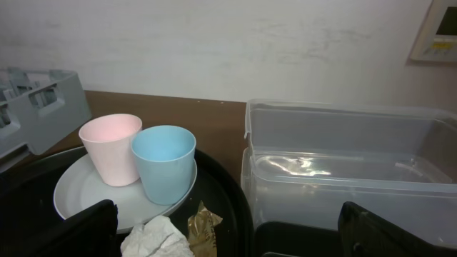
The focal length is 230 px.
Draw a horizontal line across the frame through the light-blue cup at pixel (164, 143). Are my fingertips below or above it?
Below
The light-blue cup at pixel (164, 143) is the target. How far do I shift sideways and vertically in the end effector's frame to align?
88 mm left, then 85 mm down
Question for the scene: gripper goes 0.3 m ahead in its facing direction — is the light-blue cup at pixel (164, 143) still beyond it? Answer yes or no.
No
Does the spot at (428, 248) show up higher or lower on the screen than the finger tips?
Lower
